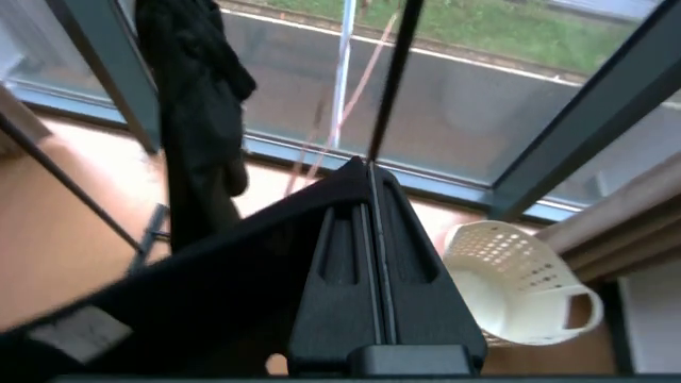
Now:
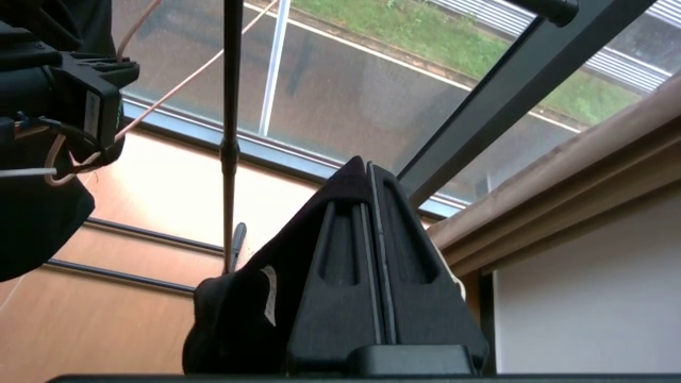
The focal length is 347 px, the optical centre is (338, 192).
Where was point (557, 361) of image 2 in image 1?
out of view
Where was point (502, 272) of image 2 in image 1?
[633, 279]
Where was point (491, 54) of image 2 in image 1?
[605, 43]
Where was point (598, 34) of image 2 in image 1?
out of view
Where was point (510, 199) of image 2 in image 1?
[645, 198]
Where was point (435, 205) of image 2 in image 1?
[544, 210]
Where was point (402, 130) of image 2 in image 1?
[500, 134]
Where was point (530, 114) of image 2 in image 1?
[659, 101]
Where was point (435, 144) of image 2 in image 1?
[540, 145]
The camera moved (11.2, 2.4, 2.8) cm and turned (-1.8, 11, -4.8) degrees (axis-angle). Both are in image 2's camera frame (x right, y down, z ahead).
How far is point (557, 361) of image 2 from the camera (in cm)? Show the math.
Match in image 1: out of view, so can't triangulate
Depth ≈ 103.2 cm
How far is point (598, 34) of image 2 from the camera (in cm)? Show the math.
Match in image 1: out of view, so can't triangulate
Depth ≈ 65.8 cm
